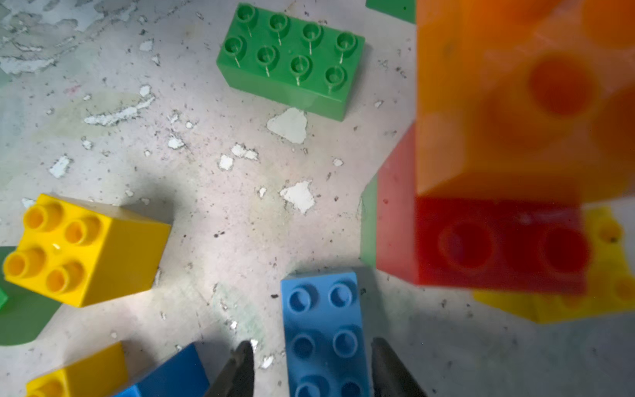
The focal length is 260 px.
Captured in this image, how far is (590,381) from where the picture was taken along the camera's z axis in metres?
0.12

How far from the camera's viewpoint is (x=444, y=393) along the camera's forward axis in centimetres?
11.7

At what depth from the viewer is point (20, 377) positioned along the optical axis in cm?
11.9

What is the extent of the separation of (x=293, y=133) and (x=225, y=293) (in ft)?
0.27

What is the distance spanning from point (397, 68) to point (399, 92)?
0.50 inches

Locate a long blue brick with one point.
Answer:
(327, 343)

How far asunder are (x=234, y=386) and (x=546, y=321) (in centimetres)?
9.8

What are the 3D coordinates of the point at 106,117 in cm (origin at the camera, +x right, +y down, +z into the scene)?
(-11.6, -4.1, 13.9)

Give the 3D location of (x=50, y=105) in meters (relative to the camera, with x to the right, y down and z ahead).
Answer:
(-0.151, -0.049, 0.141)

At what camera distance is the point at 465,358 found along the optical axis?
0.12m

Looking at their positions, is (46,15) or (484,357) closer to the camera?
(484,357)

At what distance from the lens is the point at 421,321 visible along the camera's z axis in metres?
0.12

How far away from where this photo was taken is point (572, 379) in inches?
4.61

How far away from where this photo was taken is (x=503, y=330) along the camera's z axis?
0.395 ft

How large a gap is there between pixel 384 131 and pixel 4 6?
0.775ft

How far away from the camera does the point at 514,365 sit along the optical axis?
0.387ft

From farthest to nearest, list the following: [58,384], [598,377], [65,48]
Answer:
[65,48]
[598,377]
[58,384]

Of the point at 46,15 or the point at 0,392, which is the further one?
the point at 46,15
